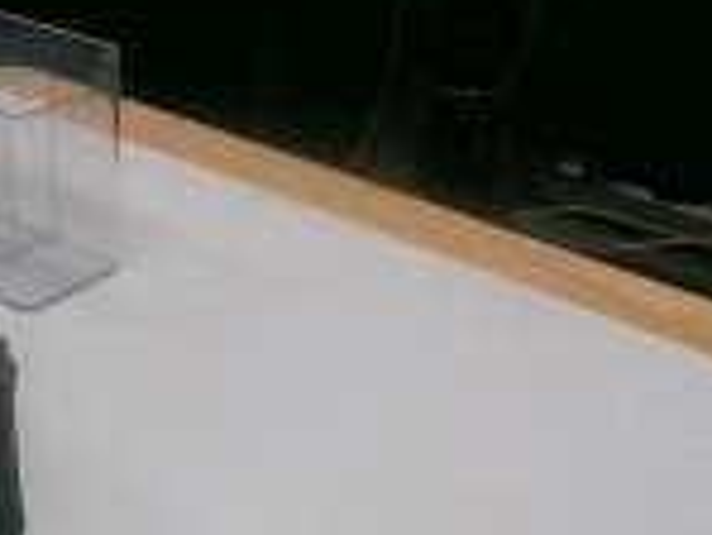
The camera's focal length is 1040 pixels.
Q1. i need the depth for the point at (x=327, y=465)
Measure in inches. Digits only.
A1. 14.1

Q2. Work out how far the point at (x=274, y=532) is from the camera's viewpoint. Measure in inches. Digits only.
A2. 12.8

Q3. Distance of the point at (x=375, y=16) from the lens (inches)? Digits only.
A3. 64.7

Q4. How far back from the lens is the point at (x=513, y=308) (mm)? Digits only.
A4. 482

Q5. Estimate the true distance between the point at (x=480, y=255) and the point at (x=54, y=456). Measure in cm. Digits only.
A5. 29.4

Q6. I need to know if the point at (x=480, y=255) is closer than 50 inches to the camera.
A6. Yes

